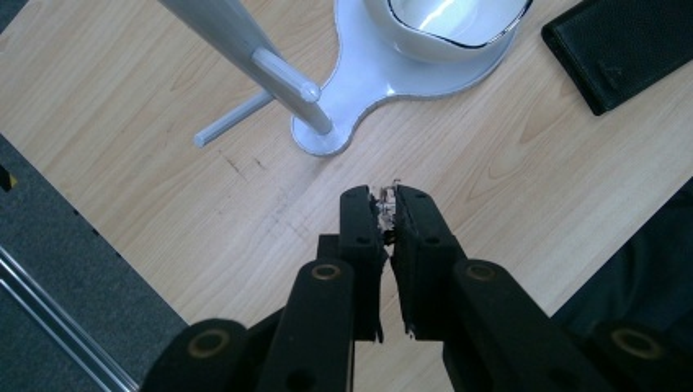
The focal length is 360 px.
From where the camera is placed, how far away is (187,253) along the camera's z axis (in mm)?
353

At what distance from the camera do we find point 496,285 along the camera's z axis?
0.069 meters

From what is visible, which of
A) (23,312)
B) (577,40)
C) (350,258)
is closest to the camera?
(350,258)

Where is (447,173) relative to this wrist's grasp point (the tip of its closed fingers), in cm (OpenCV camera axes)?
(8.4, -2.8, 21.7)

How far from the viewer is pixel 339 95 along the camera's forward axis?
33.0 cm

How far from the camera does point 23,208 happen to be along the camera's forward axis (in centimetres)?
105.6

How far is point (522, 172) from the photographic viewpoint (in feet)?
1.063

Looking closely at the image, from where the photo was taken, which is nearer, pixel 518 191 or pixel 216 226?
pixel 518 191

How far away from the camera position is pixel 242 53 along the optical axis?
14.4 centimetres

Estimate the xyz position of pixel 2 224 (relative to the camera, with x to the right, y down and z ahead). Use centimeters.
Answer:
(-103.9, 8.5, 106.3)

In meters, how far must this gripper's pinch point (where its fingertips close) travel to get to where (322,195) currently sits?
0.230

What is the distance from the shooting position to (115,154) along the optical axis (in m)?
0.362

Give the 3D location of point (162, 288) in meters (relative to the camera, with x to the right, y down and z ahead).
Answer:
(-0.186, 0.093, 0.356)

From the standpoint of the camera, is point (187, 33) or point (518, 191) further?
point (187, 33)

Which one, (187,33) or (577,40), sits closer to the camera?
(577,40)

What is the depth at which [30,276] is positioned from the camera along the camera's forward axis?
1057 mm

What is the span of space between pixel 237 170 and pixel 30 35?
268mm

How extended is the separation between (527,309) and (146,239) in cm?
37.9

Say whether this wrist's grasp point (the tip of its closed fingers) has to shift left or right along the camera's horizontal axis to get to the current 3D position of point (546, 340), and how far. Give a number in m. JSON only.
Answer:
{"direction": "right", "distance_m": 0.021}

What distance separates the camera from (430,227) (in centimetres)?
8.6

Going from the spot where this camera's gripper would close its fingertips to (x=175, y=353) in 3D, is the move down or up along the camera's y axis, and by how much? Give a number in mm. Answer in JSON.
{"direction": "down", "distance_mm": 17}

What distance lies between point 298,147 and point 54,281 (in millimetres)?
1130

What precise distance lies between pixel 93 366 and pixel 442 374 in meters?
1.154

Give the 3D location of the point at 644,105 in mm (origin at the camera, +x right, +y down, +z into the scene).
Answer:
(266, -81, 315)

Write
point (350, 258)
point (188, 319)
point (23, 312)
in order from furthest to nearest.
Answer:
1. point (23, 312)
2. point (188, 319)
3. point (350, 258)

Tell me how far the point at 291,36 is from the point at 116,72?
186 millimetres

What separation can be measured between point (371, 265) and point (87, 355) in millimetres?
1319
